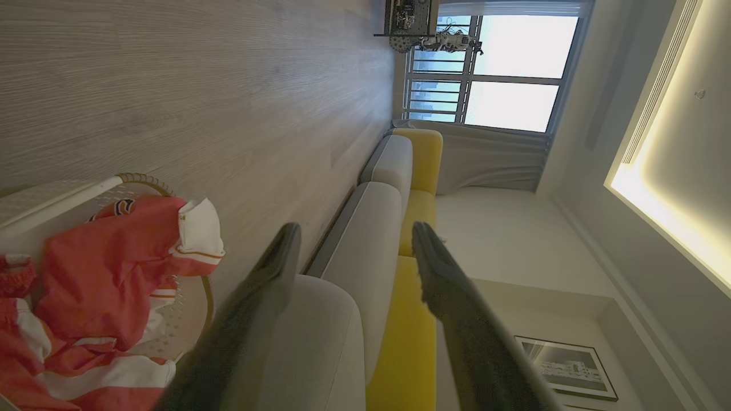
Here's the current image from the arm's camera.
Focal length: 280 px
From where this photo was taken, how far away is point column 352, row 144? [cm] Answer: About 183.0 centimetres
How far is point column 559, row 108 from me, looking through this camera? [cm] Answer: About 337.7 centimetres
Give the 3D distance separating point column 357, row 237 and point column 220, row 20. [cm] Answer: About 99.3 centimetres
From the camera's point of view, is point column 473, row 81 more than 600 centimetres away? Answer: No
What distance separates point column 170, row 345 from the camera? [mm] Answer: About 410 millimetres
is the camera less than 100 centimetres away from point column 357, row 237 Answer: No
